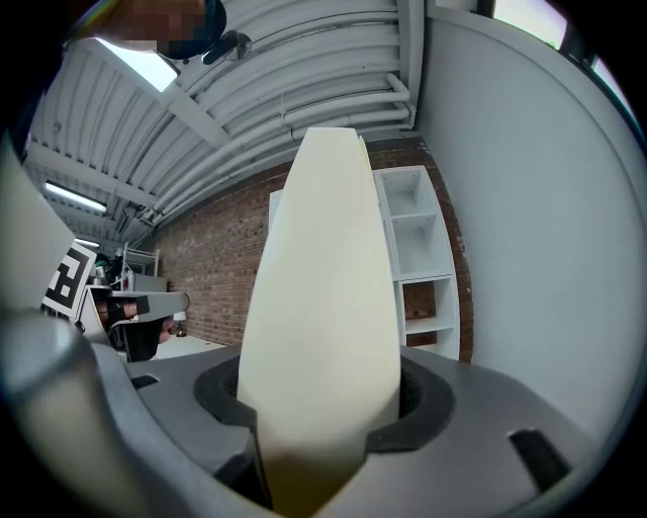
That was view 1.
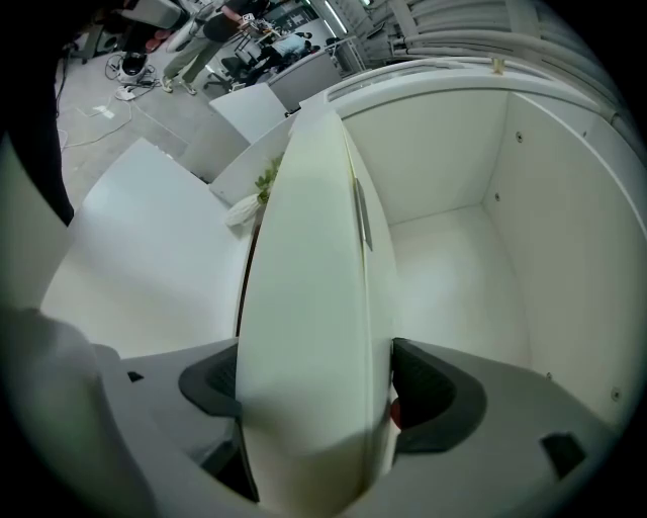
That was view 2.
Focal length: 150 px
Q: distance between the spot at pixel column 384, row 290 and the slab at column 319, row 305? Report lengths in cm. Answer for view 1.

3.3

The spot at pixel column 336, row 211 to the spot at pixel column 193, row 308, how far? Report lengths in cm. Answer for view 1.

221.1

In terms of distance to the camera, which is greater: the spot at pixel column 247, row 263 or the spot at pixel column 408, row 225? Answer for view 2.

spot at pixel column 247, row 263

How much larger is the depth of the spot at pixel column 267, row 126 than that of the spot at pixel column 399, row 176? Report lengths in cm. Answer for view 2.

79.2

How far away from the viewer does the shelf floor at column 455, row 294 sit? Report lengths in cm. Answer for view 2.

22.1

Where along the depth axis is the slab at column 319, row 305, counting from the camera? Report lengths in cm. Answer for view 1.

7.2

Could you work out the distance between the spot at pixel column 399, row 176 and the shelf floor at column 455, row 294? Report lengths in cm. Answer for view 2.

22.9

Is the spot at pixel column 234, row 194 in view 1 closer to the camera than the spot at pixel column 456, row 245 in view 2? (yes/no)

no

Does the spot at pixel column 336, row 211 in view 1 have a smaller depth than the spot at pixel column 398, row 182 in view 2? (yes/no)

yes

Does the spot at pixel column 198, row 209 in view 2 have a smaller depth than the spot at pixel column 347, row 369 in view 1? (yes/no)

no

